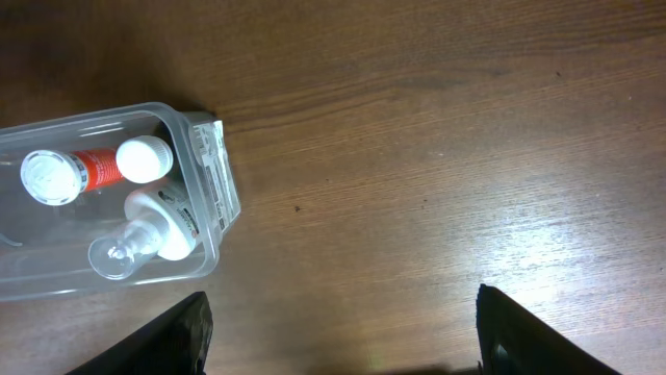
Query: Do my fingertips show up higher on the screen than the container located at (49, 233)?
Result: no
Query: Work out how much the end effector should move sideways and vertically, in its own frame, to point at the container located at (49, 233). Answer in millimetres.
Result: left by 317, down by 133
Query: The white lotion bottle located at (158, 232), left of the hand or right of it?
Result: left
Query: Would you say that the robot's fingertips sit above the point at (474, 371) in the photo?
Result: yes
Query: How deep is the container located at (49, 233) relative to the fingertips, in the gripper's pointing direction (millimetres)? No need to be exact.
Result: 245
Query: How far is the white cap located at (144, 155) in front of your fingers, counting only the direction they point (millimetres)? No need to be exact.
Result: 136
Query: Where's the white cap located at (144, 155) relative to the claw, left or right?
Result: left
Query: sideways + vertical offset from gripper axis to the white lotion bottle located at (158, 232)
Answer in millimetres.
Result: left by 123, down by 58
